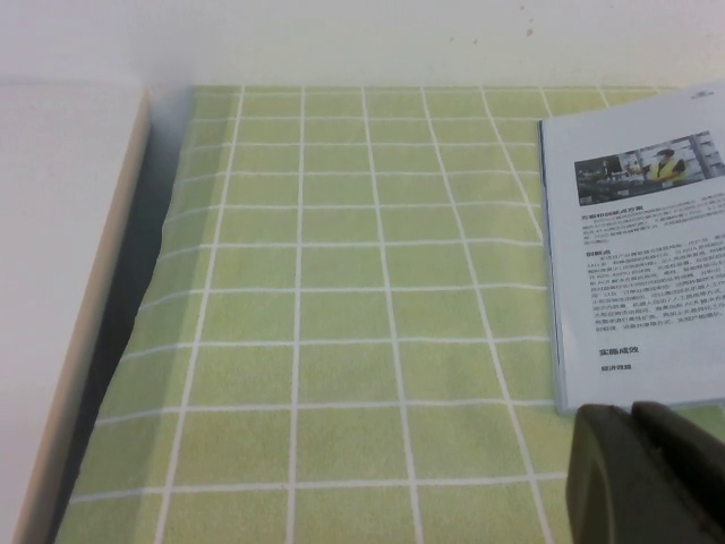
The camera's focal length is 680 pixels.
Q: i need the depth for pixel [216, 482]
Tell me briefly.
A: Pixel [216, 482] is at a depth of 29.8 centimeters.
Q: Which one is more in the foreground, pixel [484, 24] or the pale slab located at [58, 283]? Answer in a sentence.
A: Of pixel [484, 24] and the pale slab located at [58, 283], the shallower in depth is the pale slab located at [58, 283].
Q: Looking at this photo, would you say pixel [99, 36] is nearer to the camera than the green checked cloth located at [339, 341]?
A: No
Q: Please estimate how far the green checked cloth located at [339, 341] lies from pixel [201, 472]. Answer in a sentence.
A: Measured in 3D, the distance from the green checked cloth located at [339, 341] to pixel [201, 472] is 10.2 centimeters.
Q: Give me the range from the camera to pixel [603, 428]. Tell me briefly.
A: The distance from the camera to pixel [603, 428] is 10.0 centimeters.
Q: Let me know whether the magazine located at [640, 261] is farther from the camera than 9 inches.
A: Yes
